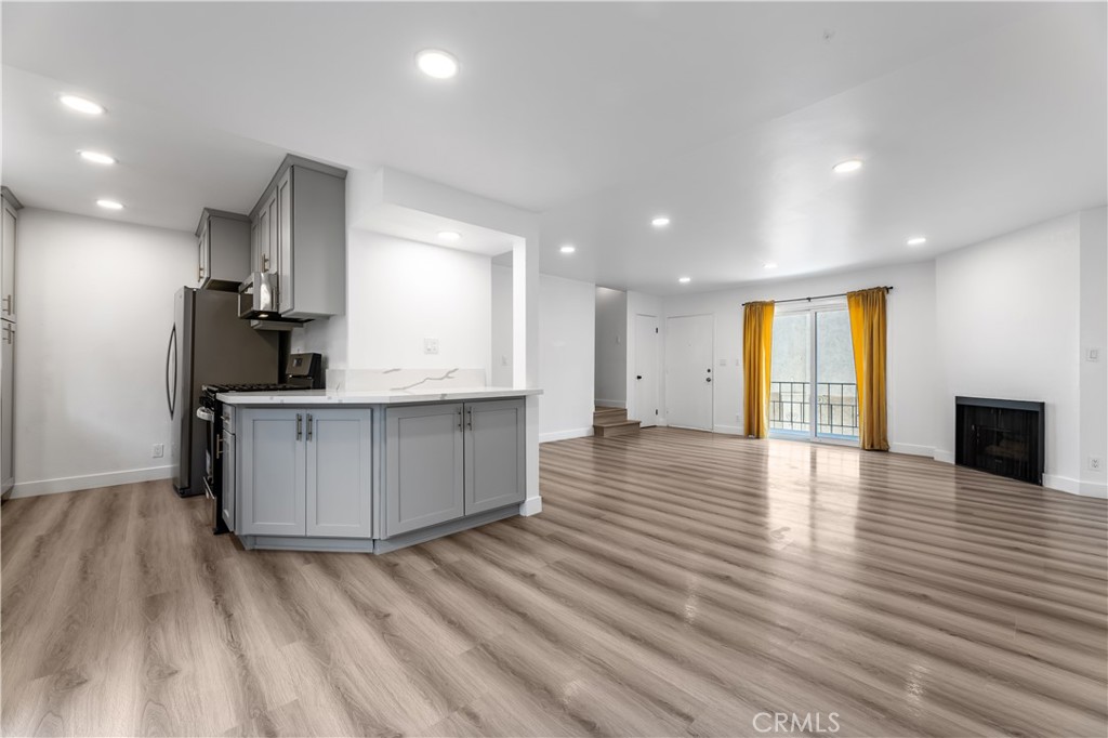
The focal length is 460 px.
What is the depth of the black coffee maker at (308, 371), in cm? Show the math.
Edges: (285, 370), (325, 370)
Real size ≈ 32.9 cm
Size in pixels = 325 − 285 = 40 px
Distance = focal length × real size ÷ size in pixels = 460 × 32.9 ÷ 40 = 378.4 cm
